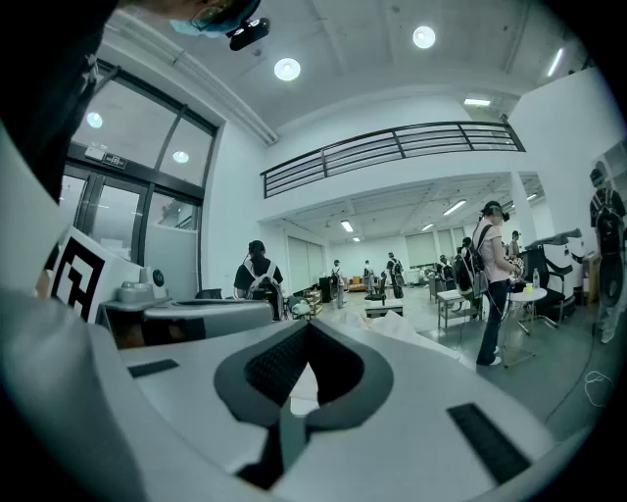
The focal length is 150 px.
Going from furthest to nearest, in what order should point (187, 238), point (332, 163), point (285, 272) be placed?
point (285, 272) > point (332, 163) > point (187, 238)

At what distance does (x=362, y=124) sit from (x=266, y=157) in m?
2.60

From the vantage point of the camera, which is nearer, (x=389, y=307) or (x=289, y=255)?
(x=389, y=307)

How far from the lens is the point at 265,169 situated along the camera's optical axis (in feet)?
12.00

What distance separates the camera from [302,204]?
9.220ft

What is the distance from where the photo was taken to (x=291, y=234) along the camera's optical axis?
4.57 meters

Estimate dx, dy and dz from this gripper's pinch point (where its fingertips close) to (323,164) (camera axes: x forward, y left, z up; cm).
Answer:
(275.1, -25.7, 183.4)

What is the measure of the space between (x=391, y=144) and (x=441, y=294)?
9.470 ft

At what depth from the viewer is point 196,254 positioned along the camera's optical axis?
2161 mm

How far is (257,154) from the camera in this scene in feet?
11.20

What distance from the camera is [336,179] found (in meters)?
2.56

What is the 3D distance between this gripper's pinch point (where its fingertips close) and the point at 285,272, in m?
4.04

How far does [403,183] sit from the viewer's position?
2120mm

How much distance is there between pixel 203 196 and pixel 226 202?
1.530 feet

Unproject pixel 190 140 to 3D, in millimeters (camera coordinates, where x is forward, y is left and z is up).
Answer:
(2053, 2441, 2171)

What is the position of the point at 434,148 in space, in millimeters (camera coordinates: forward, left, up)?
(2025, -2366, 1933)

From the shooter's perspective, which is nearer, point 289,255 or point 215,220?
point 215,220

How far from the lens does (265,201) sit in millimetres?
3223

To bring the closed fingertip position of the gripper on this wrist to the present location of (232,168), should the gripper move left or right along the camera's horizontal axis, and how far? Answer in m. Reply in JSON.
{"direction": "left", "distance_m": 1.663}

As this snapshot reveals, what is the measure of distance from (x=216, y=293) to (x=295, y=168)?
3.03 meters

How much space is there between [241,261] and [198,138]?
2.81m

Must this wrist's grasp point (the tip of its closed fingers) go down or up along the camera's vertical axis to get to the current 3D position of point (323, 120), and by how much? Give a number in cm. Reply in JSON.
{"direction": "up", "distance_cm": 327.6}

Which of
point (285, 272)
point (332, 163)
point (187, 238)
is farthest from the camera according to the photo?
point (285, 272)

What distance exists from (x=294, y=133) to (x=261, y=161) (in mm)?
1160

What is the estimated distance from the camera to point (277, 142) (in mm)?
3544

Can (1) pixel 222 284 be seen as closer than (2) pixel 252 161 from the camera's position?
Yes

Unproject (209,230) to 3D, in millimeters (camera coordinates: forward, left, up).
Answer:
(2173, 1722, 296)
